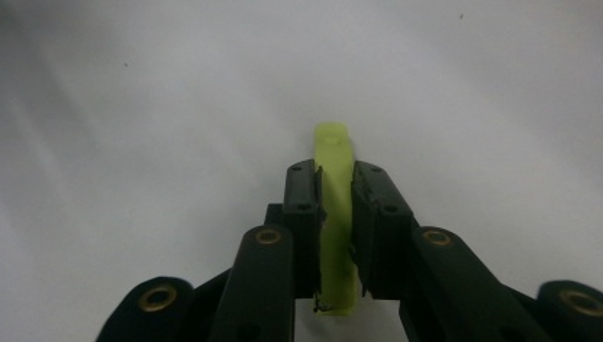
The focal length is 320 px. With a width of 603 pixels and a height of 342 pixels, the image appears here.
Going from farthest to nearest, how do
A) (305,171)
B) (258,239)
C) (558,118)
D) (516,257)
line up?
(558,118)
(516,257)
(305,171)
(258,239)

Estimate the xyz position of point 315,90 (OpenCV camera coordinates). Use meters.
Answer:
(0.006, -0.036, 0.141)

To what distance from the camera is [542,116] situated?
0.14 meters

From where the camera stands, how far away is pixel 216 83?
0.14 meters

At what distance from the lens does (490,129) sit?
0.13m

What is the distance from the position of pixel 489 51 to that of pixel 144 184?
6.62 inches

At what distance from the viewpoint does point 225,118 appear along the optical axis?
0.442 feet

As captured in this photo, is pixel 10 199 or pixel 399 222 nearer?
pixel 399 222

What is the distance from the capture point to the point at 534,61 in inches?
5.91

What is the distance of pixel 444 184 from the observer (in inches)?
4.88

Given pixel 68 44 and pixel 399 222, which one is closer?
pixel 399 222

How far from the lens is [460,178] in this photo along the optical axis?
0.410ft

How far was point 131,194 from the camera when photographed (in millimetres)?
120

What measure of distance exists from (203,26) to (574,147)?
0.18 metres

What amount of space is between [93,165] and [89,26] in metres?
0.08

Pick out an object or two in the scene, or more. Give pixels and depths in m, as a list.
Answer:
- white table (141,106): 0.136 m
- thin yellow-green strip (334,152): 0.091 m

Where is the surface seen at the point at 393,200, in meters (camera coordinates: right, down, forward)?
(0.022, 0.007, 0.075)
